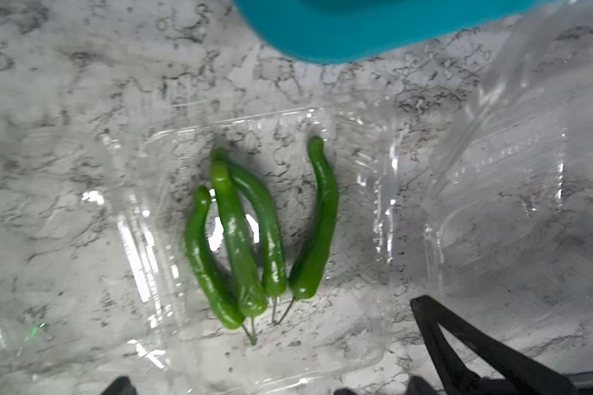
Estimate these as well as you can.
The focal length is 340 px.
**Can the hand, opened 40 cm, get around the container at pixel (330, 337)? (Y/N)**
Y.

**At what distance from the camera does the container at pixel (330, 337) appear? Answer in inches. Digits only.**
11.4

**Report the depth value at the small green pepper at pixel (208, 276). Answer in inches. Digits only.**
8.8

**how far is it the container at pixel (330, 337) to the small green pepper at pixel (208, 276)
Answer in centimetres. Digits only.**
13.0

